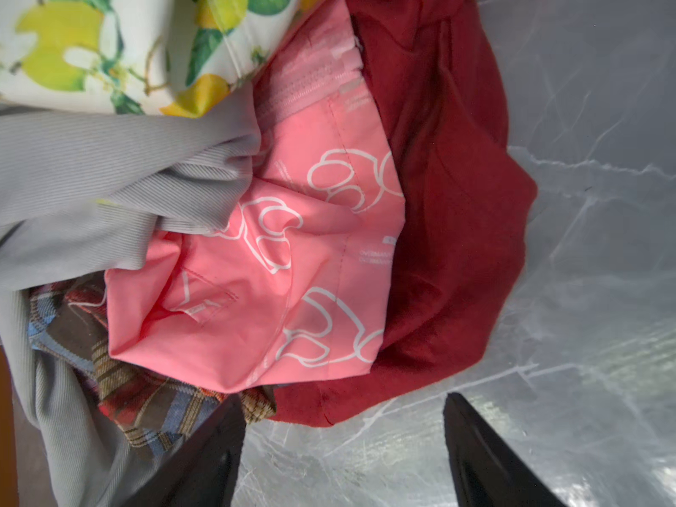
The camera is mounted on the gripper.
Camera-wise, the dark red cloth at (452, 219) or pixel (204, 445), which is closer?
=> pixel (204, 445)
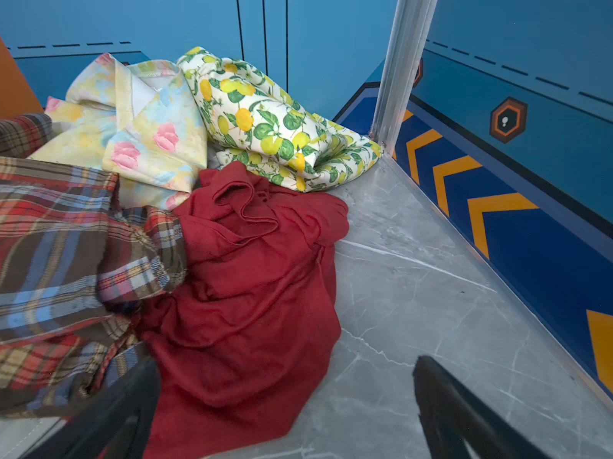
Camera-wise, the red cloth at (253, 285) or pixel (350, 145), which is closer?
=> red cloth at (253, 285)
